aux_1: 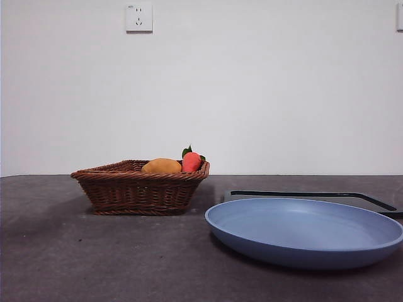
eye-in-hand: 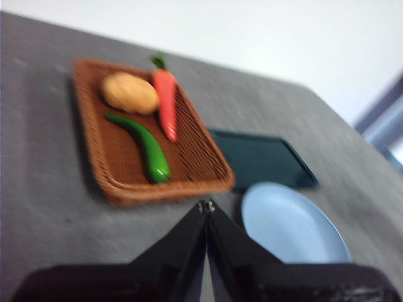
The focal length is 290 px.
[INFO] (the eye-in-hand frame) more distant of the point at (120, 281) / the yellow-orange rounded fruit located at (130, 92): the yellow-orange rounded fruit located at (130, 92)
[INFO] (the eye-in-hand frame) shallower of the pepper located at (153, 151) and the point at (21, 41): the pepper located at (153, 151)
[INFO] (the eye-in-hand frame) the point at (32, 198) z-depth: 0.328 m
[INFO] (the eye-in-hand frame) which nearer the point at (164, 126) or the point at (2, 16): the point at (164, 126)
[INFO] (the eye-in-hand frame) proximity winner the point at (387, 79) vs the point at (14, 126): the point at (14, 126)
